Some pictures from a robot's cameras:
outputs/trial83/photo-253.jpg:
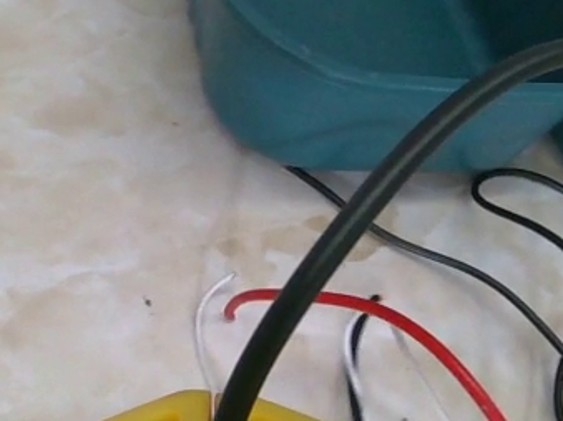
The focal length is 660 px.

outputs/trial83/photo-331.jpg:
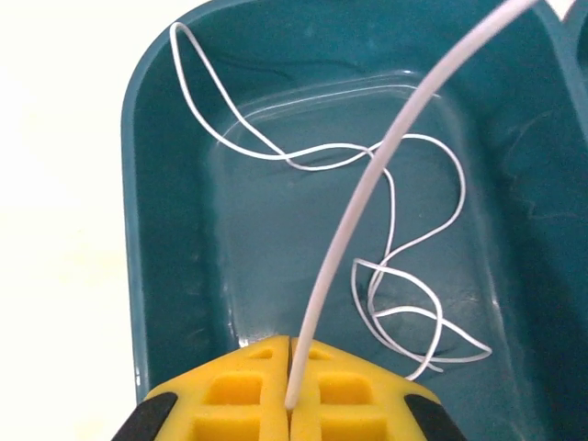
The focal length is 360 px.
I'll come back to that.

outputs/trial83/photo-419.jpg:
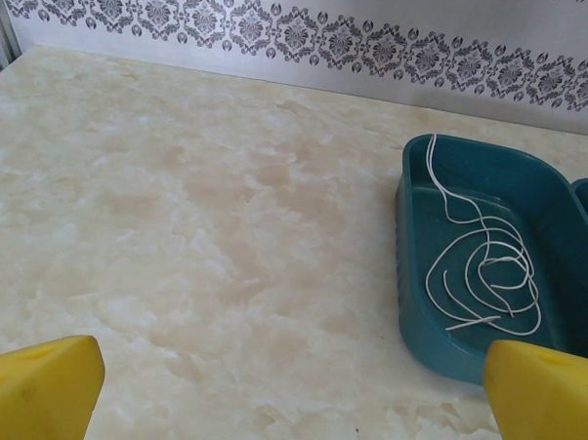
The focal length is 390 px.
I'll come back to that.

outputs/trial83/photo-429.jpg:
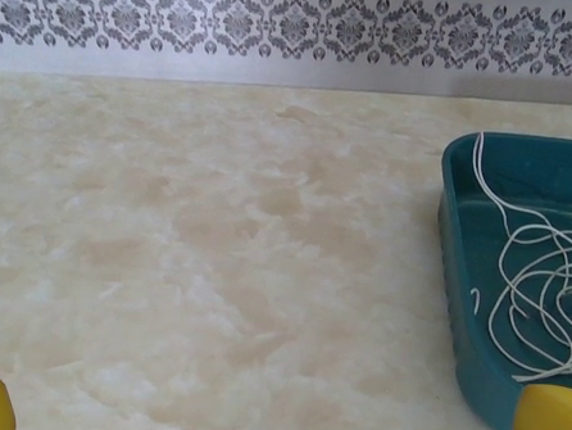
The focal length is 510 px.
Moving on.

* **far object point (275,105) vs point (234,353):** point (275,105)
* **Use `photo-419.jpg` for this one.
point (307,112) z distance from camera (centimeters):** 50.9
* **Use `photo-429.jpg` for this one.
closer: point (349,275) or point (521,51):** point (349,275)
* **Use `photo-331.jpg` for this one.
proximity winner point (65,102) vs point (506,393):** point (506,393)
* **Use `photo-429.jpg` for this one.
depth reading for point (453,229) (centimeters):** 33.4
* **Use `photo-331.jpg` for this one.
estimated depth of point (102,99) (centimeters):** 21.5
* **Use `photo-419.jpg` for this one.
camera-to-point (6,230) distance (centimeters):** 31.8
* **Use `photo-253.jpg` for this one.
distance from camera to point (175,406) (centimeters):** 8.4
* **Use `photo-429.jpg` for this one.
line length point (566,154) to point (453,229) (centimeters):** 15.5
